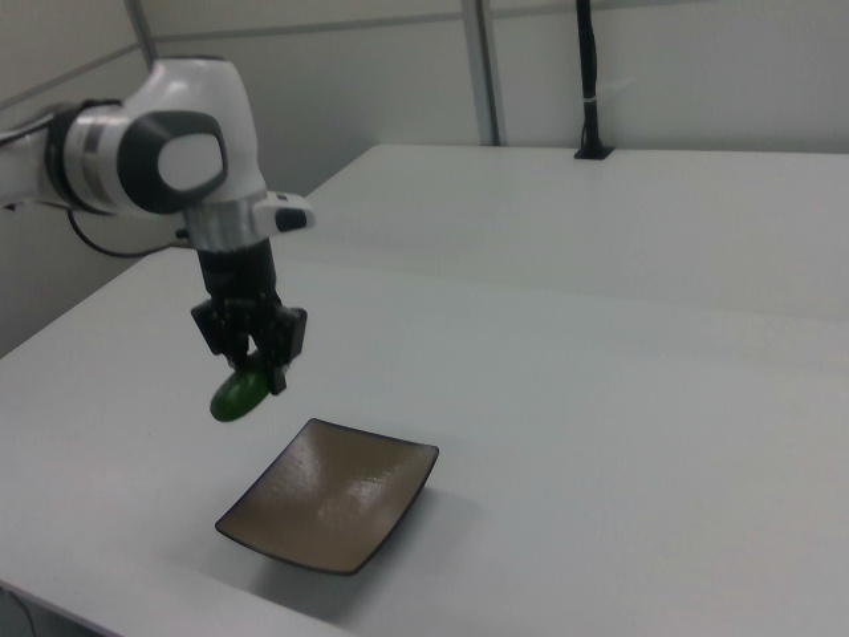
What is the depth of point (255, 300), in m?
0.846
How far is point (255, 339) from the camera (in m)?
0.861
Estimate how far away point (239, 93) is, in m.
0.768
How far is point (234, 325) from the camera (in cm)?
87.1
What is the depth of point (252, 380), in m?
0.924
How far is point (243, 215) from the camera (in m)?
0.792
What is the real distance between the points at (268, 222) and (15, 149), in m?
0.233
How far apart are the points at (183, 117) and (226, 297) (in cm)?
19.4
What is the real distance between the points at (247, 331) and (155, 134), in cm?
25.4
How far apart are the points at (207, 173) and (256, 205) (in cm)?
8.0
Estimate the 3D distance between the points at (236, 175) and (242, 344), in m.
0.211
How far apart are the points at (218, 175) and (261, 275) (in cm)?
12.9
